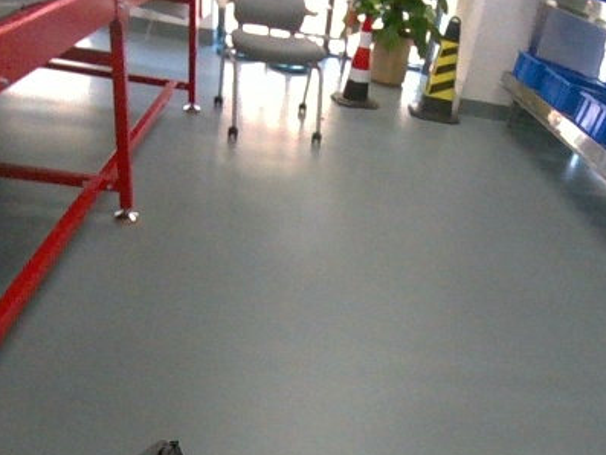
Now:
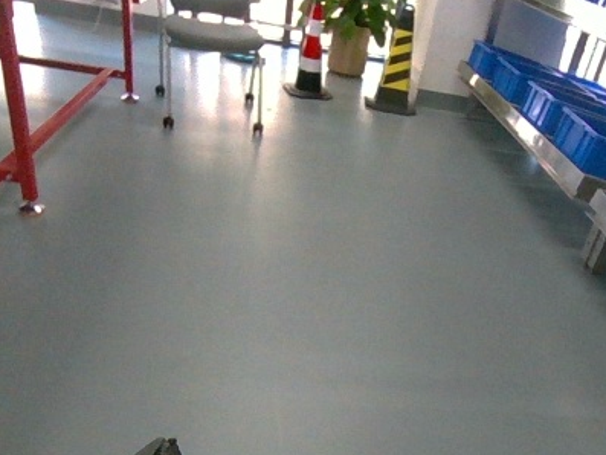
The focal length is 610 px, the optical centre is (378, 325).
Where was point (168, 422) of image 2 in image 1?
[293, 416]
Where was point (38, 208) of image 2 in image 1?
[133, 216]
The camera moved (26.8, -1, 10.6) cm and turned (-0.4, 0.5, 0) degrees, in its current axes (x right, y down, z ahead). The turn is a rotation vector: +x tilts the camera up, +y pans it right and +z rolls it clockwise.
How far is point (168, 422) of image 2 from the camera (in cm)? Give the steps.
Match in image 1: (293, 416)
Lens distortion: small
With the camera's turn undone = (293, 416) rotated by (0.4, -0.5, 0) degrees = (288, 412)
Disparity in x = 288 - 168 = 120 px
Pixels from centre = 288 - 378 = -90 px
Depth = (focal length * move right - pixels from centre * move ahead) / disparity = (610 * 26.8 - (-90) * 10.6) / 120 = (16348 - (-954)) / 120 = 17302 / 120 = 144.2 cm
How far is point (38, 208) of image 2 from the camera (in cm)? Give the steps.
Match in image 1: (133, 216)
Lens distortion: small
With the camera's turn undone = (133, 216) rotated by (0.4, -0.5, 0) degrees = (126, 211)
Disparity in x = 126 - 38 = 88 px
Pixels from centre = 126 - 378 = -252 px
Depth = (focal length * move right - pixels from centre * move ahead) / disparity = (610 * 26.8 - (-252) * 10.6) / 88 = (16348 - (-2671.2)) / 88 = 19019.2 / 88 = 216.1 cm
